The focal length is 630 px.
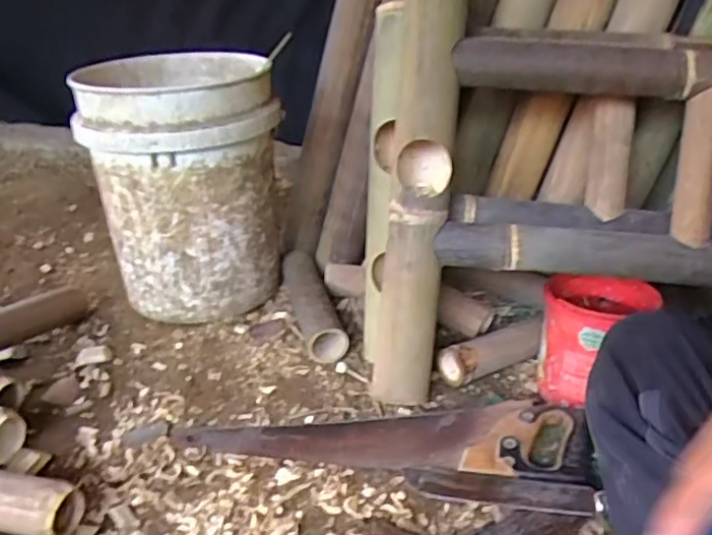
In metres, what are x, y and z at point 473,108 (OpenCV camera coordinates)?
(0.170, -0.229, 0.917)

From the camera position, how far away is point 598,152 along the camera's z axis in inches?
33.42

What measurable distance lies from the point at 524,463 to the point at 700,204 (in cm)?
37.8

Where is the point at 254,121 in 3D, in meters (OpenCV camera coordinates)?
(-0.143, -0.204, 0.890)

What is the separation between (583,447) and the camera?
73.7 cm

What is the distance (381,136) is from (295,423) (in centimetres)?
39.5

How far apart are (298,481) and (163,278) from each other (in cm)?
39.3

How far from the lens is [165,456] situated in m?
0.76

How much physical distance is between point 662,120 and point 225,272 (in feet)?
2.19

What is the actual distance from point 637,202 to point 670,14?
26.6 centimetres

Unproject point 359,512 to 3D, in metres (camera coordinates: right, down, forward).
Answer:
(0.003, 0.265, 0.690)

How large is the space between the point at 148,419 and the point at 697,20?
89.1 centimetres

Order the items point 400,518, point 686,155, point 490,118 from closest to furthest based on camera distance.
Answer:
point 400,518
point 686,155
point 490,118

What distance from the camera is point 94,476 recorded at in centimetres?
73.3

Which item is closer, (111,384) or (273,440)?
(273,440)

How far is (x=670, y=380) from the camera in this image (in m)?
0.47

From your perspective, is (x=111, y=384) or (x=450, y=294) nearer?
(x=111, y=384)

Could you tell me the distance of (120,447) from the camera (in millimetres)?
768

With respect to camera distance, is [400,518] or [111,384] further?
[111,384]

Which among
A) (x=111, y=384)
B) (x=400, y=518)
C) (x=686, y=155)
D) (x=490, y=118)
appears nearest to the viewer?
(x=400, y=518)

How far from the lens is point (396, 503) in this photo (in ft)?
2.31

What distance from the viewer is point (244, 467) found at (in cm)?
74.6

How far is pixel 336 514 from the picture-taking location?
0.68 m
